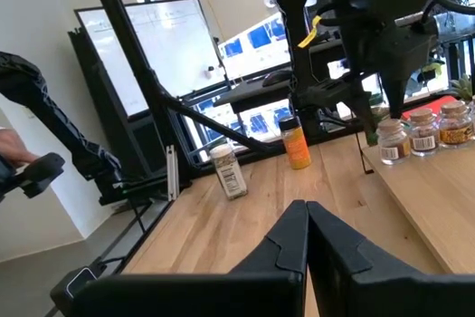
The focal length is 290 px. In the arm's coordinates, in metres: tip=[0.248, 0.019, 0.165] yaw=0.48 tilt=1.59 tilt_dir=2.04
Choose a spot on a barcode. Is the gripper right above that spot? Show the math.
Barcode: at (424, 143)
Where the gripper would land: below the image
Offset right in the image ≈ 0.172 m
Offset up in the image ≈ 0.302 m
Image right, in the arm's axes = (cos(yaw), sin(yaw)) = (cos(0.48), sin(0.48)) = (0.887, 0.462)
Image up, in the arm's axes = (-sin(yaw), cos(yaw)) = (-0.462, 0.887)
Move = offset right × image right + offset up × image up = 0.172 × (0.887, 0.462) + 0.302 × (-0.462, 0.887) = (0.013, 0.347) m
New position = tip + move = (0.248, 0.019) + (0.013, 0.347) = (0.261, 0.366) m
Distance to move = √(0.013² + 0.347²) = 0.347 m
Lined up (within 0.02 m)? 0.347 ≥ 0.02, so no
